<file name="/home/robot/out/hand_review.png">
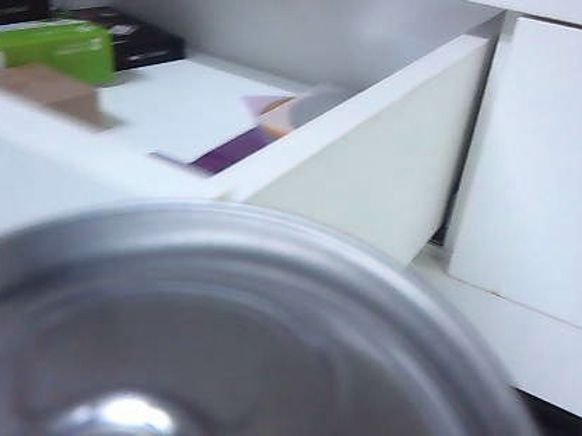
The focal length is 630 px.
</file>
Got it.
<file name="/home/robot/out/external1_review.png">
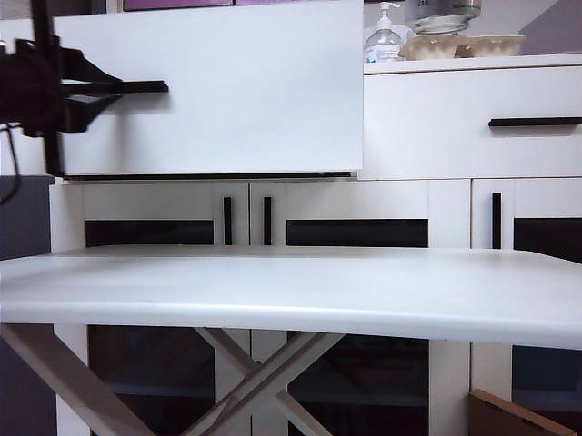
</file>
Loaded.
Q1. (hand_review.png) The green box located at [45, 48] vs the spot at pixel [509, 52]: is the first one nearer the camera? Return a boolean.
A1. False

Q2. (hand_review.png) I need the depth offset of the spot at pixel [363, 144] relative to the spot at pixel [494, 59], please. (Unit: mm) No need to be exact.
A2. Looks like -116 mm.

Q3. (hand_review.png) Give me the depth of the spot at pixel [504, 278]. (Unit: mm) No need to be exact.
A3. It's 450 mm away.

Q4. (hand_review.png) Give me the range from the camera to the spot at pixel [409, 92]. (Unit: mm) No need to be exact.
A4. Somewhere near 304 mm.

